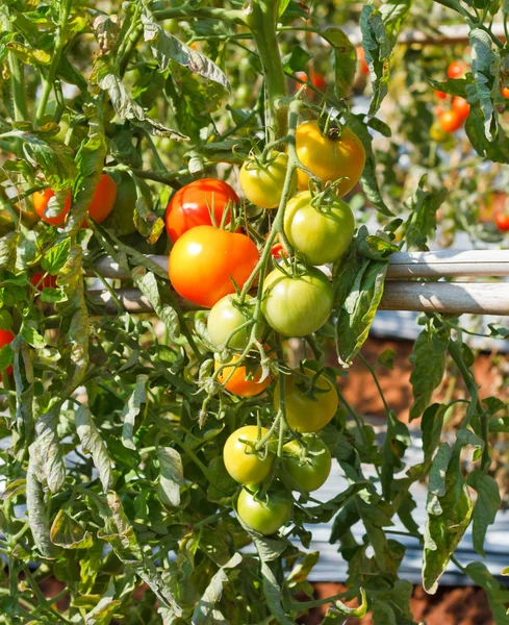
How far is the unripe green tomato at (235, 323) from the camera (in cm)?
77.1
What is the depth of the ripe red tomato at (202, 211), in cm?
93.4
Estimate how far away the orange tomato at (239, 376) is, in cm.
85.2
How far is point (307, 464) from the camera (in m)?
0.87
